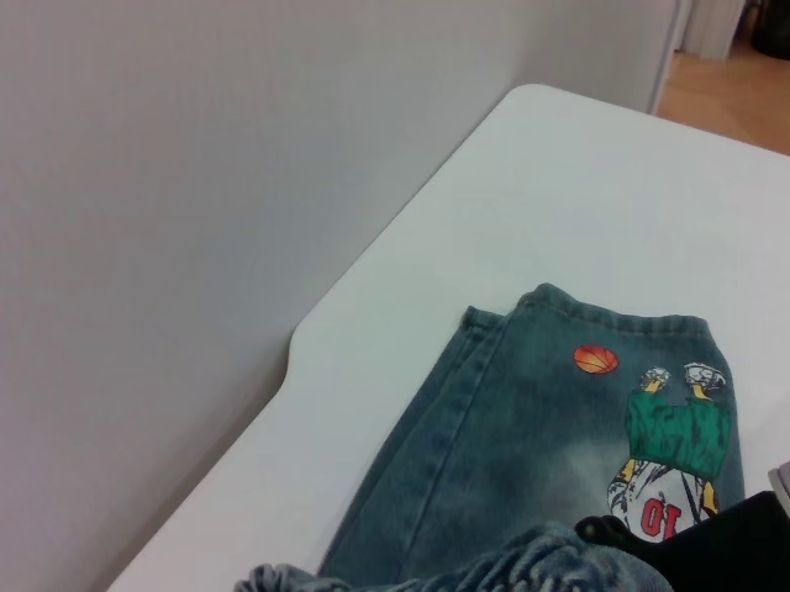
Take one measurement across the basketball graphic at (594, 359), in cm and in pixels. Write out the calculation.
True span: about 2.9 cm
Endpoints: (574, 359), (617, 359)
Span in the image = 617 - 574 = 43 px
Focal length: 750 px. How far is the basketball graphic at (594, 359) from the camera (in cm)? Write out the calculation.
Distance = focal length * true span / span in the image = 750 * 2.9 / 43 = 50.6 cm
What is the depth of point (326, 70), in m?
0.451
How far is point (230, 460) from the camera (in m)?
0.476
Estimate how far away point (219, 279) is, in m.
0.439
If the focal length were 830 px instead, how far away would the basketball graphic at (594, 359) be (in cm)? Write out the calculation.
Distance = focal length * true span / span in the image = 830 * 2.9 / 43 = 56.0 cm
